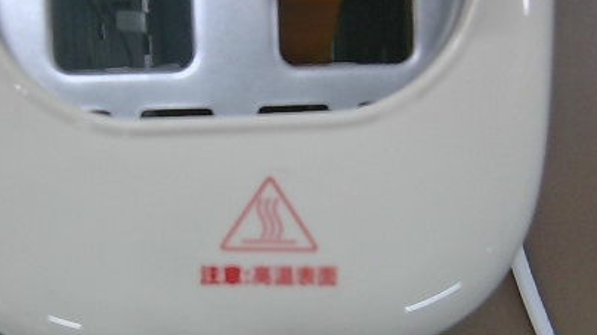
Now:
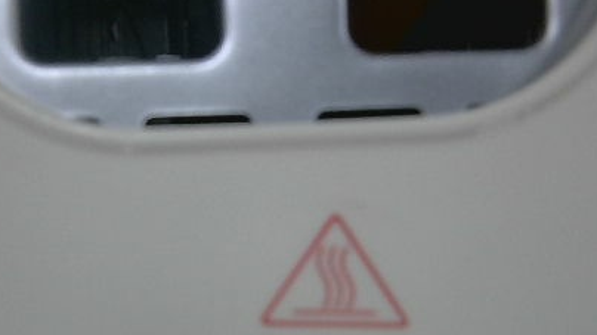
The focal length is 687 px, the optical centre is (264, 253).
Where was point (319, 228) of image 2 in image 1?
[259, 185]
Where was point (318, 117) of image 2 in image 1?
[258, 110]
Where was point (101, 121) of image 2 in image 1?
[111, 113]
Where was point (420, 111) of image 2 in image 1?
[327, 107]
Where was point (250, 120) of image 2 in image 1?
[213, 113]
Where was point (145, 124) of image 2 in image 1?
[140, 115]
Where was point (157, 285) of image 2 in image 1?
[150, 224]
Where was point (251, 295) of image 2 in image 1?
[213, 230]
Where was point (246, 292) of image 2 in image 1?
[210, 228]
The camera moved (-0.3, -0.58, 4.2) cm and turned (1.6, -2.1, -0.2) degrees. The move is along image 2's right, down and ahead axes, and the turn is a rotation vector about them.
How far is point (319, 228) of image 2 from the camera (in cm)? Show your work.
Match in image 1: (259, 185)
Lens distortion: small
Without the rotation = (259, 185) rotated by (-1.6, 2.1, 0.2) degrees = (284, 204)
Shift in x = 284 - 319 = -35 px
Pixels from centre = 284 - 264 = 20 px
Depth = (focal length * move right - pixels from centre * move ahead) / shift = (687 * (-0.3) - 20 * 4.2) / (-35) = (-206.1 - 84) / (-35) = -290.1 / (-35) = 8.3 cm
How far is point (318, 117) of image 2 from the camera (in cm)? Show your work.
Match in image 1: (258, 110)
Lens distortion: small
Without the rotation = (258, 110) rotated by (-1.6, 2.1, 0.2) degrees = (284, 130)
Shift in x = 284 - 318 = -34 px
Pixels from centre = 284 - 264 = 20 px
Depth = (focal length * move right - pixels from centre * move ahead) / shift = (687 * (-0.3) - 20 * 4.2) / (-34) = (-206.1 - 84) / (-34) = -290.1 / (-34) = 8.5 cm
